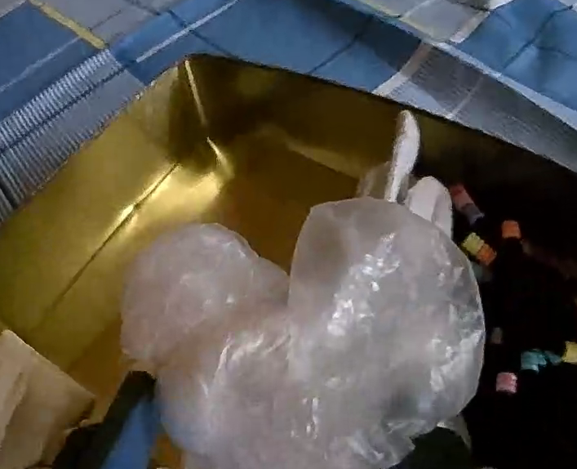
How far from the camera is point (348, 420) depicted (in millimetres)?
95

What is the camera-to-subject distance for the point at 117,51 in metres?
0.304

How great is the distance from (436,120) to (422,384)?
12.1 centimetres

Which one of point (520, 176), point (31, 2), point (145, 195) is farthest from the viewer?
point (31, 2)

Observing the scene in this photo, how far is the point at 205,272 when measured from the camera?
0.116m

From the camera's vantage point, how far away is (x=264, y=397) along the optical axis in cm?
9.9

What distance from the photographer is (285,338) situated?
0.101m

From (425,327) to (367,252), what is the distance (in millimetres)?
19

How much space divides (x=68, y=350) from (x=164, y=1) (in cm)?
26.7

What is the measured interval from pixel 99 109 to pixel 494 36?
253mm

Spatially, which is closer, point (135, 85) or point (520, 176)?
point (520, 176)

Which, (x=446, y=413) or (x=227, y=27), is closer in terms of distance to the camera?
(x=446, y=413)

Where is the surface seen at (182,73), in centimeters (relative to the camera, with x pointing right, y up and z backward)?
(-4.8, 7.5, -22.0)

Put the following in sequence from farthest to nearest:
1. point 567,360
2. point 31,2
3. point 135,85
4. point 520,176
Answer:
point 31,2 > point 135,85 > point 520,176 > point 567,360

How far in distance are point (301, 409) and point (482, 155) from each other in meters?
0.129

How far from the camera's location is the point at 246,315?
0.351 feet

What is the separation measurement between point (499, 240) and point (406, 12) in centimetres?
20.2

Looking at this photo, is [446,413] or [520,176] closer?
[446,413]

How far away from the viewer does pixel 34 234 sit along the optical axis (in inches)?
7.22

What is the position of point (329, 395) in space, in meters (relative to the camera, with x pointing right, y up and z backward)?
(0.008, -0.032, -0.096)

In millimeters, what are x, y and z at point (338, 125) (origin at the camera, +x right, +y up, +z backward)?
(22, 47, -215)

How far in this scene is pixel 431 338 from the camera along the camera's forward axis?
94mm

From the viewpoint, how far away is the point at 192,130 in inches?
9.62
